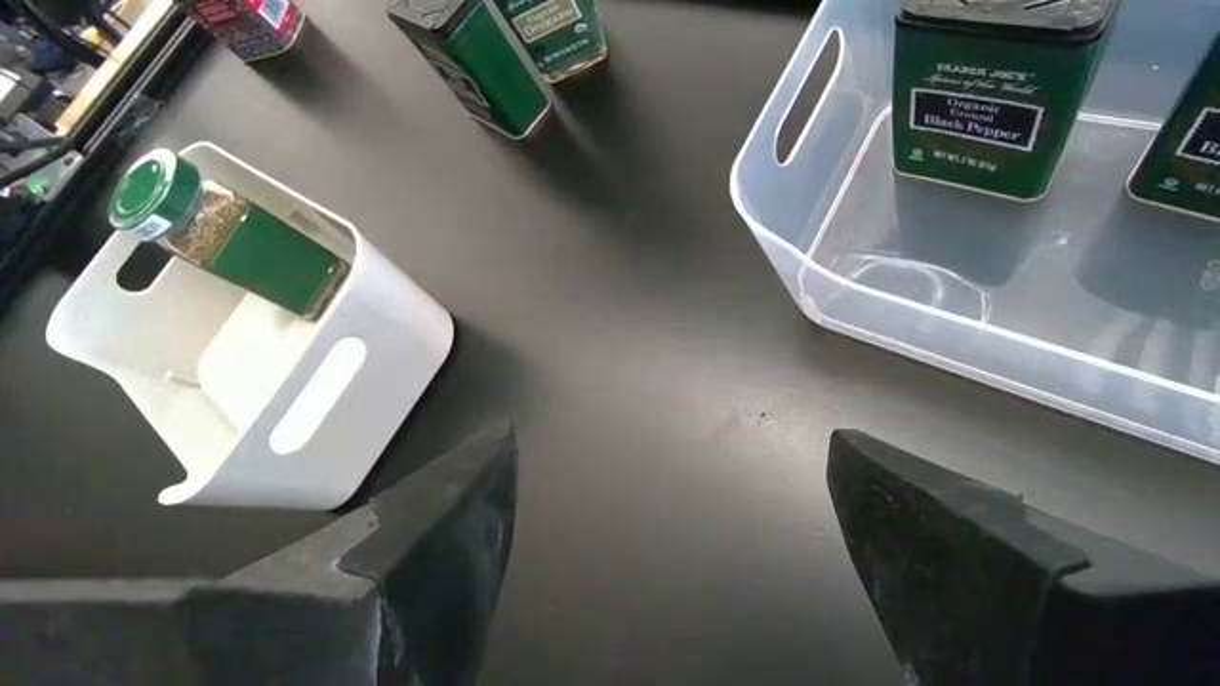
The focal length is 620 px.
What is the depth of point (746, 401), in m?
0.252
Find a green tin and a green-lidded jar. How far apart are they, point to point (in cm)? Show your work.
Green tin: at (997, 58), depth: about 19.2 cm
Green-lidded jar: at (176, 208), depth: about 28.6 cm
Difference in the image plane: about 32.7 cm
Depth difference = 28.6 - 19.2 = 9.4 cm
Distance = sqrt(difference in the image plane^2 + depth difference^2) = sqrt(32.7^2 + 9.4^2) = 34.0 cm
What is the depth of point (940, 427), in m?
0.219
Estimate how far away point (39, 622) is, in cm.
3.5
